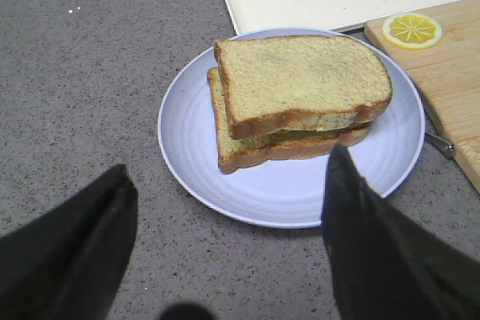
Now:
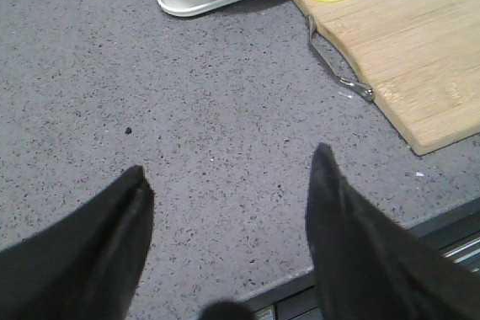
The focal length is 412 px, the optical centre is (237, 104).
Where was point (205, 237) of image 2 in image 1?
[266, 276]
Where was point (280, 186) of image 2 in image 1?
hidden
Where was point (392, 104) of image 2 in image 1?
[474, 164]
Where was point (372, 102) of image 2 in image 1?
[452, 159]
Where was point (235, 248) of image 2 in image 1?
[295, 294]
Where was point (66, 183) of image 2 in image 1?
hidden
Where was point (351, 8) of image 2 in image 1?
[434, 58]
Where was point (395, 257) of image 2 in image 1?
on the gripper
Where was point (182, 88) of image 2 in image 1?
hidden
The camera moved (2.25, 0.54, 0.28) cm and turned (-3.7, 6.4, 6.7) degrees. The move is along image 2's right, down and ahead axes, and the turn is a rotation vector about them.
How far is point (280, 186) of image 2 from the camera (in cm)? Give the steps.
Match in image 1: hidden, so can't triangulate
Depth ≈ 31.6 cm
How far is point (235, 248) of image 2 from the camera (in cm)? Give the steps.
Match in image 1: (295, 294)
Lens distortion: small
Without the rotation = (295, 294) rotated by (3.7, -6.4, -6.7) degrees = (267, 256)
Shift in x = 267 − 235 = 32 px
Pixels from centre = 267 − 237 = 30 px
Depth = (focal length × move right − pixels from centre × move ahead) ÷ shift = (412 × 2.25 − 30 × 0.28) ÷ 32 = (927 − 8.4) ÷ 32 = 918.6 ÷ 32 = 28.7 cm
